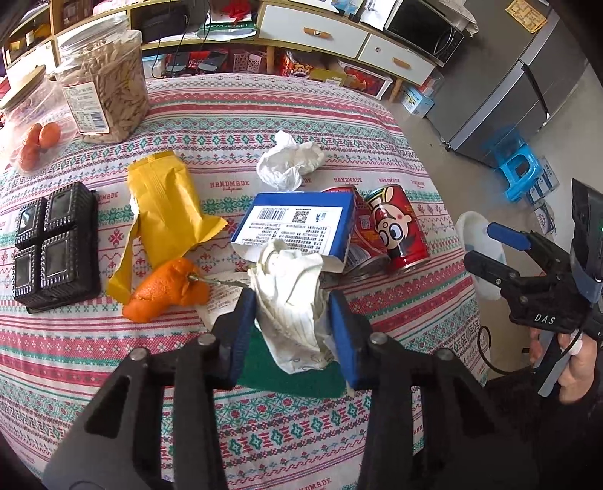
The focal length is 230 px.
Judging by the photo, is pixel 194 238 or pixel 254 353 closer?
pixel 254 353

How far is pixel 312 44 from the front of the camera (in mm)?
750

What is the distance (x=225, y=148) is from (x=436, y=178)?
104.4cm

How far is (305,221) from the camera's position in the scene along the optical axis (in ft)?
0.55

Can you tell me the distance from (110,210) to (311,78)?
100.1 centimetres

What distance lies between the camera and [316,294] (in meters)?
0.11

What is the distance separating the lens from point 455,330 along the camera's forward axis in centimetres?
22.2

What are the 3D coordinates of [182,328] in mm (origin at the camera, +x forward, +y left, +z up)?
(156, 85, -71)

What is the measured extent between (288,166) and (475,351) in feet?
1.17

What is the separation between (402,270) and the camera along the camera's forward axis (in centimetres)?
20.3

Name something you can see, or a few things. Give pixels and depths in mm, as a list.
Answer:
- sponge (295, 384): 136 mm
- crumpled tissue (292, 298): 110 mm

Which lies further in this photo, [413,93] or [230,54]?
[413,93]

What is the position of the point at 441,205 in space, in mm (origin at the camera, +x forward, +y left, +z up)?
(326, -251, 52)

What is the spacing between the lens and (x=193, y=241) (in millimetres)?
179

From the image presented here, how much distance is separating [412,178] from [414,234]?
0.17 metres

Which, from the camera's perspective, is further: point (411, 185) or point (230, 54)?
point (230, 54)

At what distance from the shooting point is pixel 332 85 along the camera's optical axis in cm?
38.0

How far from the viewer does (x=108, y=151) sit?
0.647 feet
